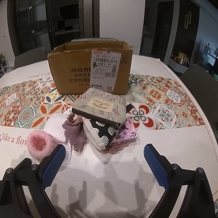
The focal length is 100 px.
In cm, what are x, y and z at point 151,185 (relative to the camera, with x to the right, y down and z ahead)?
(9.2, 15.9, 15.8)

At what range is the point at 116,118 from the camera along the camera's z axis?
17.9 centimetres

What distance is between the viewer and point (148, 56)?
113.33 inches

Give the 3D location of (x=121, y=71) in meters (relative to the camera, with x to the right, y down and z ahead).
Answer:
(0.035, -0.103, 0.269)

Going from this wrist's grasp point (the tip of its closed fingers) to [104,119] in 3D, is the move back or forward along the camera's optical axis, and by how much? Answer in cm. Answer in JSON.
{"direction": "forward", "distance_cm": 4.8}

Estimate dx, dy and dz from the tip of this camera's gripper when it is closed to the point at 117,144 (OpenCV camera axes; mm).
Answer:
(24, 35, 92)

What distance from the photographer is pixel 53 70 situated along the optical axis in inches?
10.05

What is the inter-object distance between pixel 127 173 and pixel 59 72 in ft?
1.019

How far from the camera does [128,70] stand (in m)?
0.269

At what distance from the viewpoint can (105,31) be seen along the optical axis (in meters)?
1.107

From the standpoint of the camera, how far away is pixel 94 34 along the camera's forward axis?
1.142m

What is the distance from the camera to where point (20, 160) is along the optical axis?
16.7 centimetres

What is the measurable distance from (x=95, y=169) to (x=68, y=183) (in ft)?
0.218

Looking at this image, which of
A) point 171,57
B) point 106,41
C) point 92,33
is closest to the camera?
point 106,41

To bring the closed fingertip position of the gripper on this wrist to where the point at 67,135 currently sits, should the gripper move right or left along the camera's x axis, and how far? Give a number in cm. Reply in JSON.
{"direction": "left", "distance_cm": 7.6}

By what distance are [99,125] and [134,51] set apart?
4.960 feet

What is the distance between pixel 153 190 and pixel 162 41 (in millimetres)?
3314

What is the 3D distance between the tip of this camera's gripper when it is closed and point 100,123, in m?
0.054

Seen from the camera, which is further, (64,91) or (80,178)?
(64,91)

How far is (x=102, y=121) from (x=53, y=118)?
6.24 inches

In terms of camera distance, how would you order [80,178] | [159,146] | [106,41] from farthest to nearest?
[106,41], [159,146], [80,178]

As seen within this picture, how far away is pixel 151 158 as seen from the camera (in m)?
0.092

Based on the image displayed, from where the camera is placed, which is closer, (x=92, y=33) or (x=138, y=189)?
(x=138, y=189)

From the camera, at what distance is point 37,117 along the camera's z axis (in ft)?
0.859

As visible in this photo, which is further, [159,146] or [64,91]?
[64,91]

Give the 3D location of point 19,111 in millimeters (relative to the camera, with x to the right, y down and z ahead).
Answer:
(-330, 4, 274)

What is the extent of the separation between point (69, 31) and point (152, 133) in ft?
11.526
